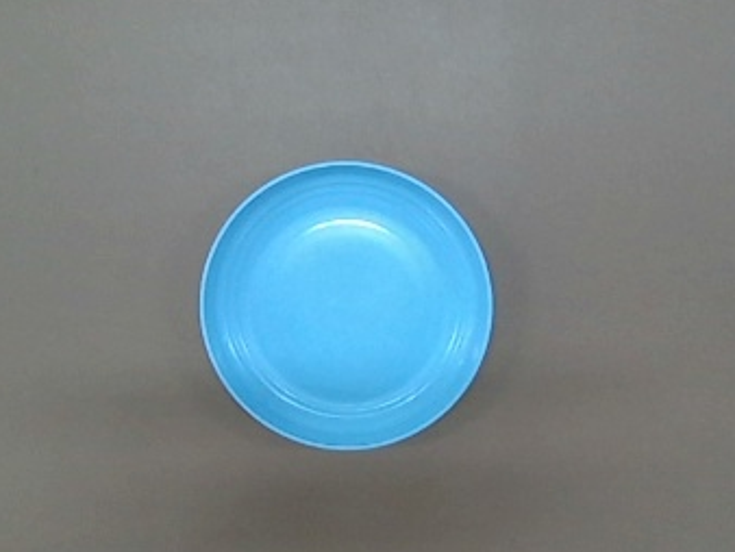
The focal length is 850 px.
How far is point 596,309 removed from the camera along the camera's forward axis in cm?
59.6

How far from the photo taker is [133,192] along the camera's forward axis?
58.5 centimetres

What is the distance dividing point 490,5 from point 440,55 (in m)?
0.046

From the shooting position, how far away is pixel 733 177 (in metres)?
0.587

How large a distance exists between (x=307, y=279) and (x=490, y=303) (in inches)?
4.98

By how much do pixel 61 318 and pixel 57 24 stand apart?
0.197 m

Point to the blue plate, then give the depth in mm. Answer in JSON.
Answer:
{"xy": [344, 305], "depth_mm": 588}

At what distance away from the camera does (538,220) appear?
59.0 centimetres

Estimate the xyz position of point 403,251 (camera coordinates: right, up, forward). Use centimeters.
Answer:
(2.5, 1.6, 58.6)

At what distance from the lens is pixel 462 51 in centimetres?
57.8

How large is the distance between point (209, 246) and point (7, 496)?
0.238 meters

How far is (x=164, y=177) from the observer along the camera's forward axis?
0.584m

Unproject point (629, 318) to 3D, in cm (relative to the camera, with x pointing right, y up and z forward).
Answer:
(18.7, -3.1, 59.7)

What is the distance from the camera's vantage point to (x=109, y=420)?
0.600 m

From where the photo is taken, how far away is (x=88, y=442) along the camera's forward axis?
1.974 feet
